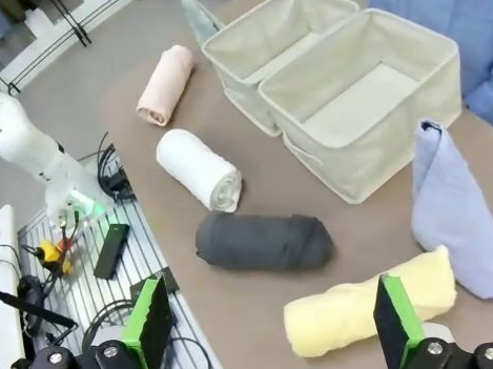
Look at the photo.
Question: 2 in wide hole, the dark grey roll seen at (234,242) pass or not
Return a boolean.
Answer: false

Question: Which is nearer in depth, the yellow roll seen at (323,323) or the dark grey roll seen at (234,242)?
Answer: the yellow roll

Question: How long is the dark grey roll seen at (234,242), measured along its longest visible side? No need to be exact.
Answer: I'd say 8 in.

